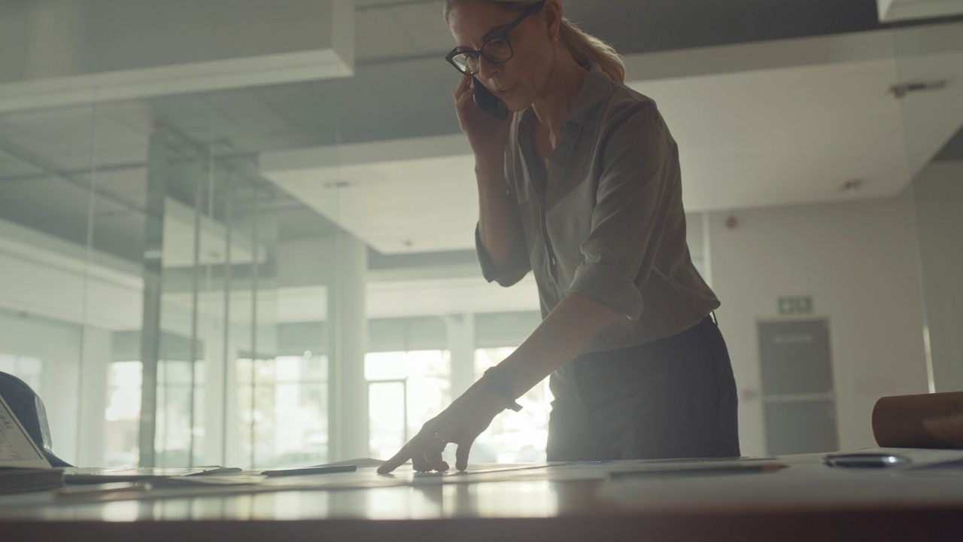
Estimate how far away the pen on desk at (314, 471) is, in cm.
84.7
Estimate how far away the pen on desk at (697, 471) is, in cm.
56.2
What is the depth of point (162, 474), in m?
0.88
